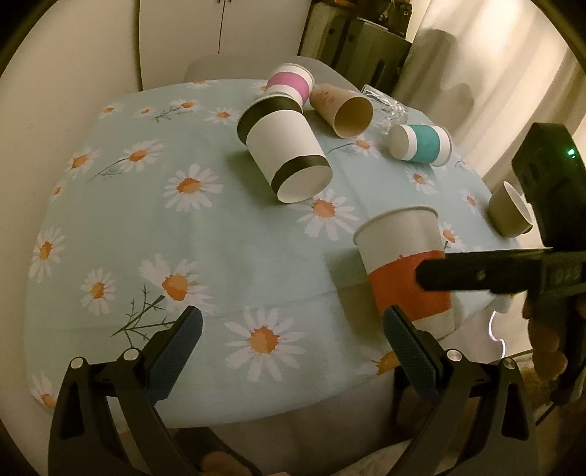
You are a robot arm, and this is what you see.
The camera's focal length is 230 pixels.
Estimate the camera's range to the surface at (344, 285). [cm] Roughly 17.9 centimeters
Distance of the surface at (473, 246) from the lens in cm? Roughly 24.7 centimeters
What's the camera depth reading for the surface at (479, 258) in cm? Roughly 8.9 centimeters
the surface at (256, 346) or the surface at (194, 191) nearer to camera The surface at (256, 346)
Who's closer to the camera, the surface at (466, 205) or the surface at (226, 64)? The surface at (466, 205)
